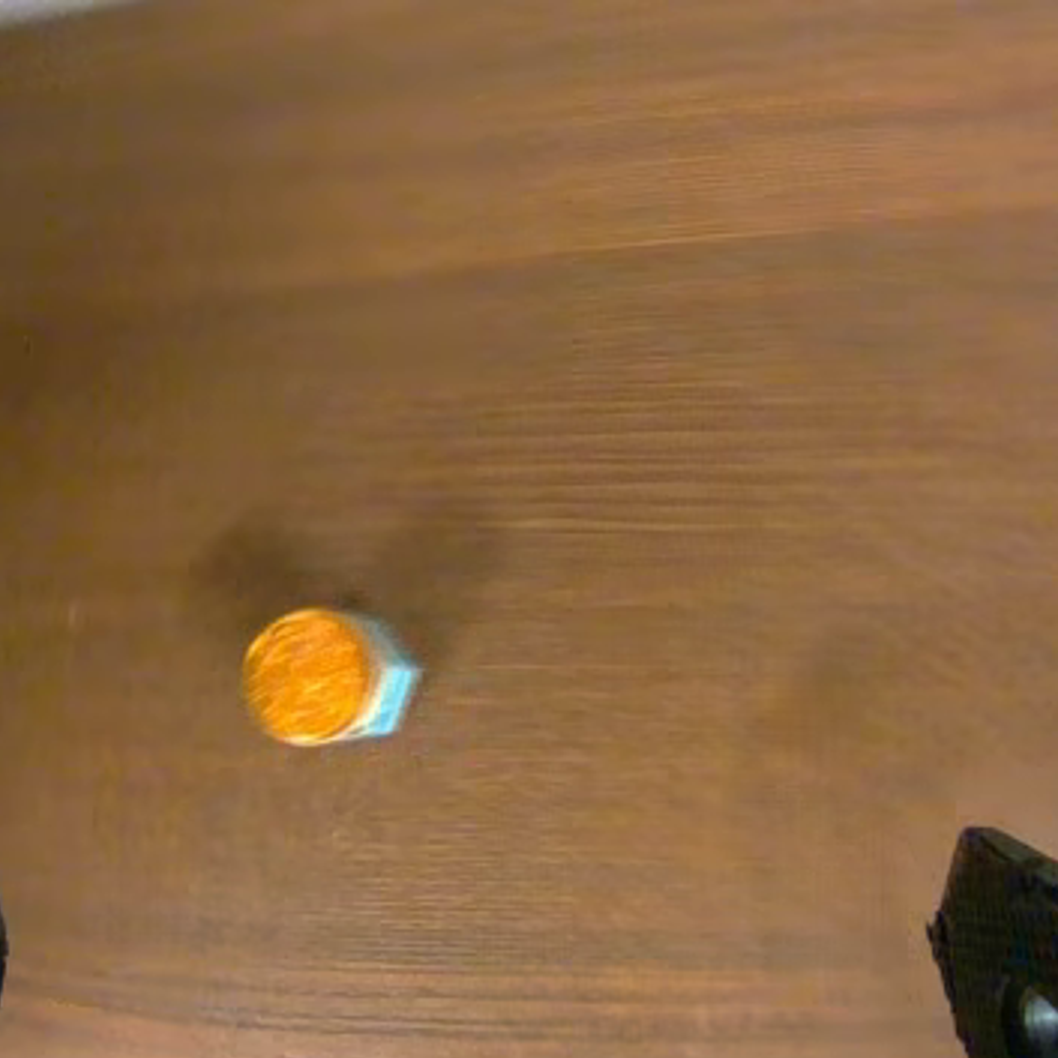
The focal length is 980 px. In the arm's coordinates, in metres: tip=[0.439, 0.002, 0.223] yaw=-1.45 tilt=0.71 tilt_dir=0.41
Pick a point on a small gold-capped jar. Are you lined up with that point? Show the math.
Small gold-capped jar: at (328, 663)
Spot straight below the gripper: (641, 801)
Gap right in the image ≈ -0.093 m
Gap up in the image ≈ 0.041 m
Image right, in the arm's axes = (cos(yaw), sin(yaw)) = (cos(-1.45), sin(-1.45)) = (0.121, -0.993)
Image up, in the arm's axes = (-sin(yaw), cos(yaw)) = (0.993, 0.121)
Move = gap right × image right + gap up × image up = -0.093 × (0.121, -0.993) + 0.041 × (0.993, 0.121) = (0.029, 0.097) m
Goal = tip + move = (0.439, 0.002) + (0.029, 0.097) = (0.468, 0.099) m
Length of the move = √(0.029² + 0.097²) = 0.101 m
Lined up (within 0.02 m)? 0.101 ≥ 0.02, so no
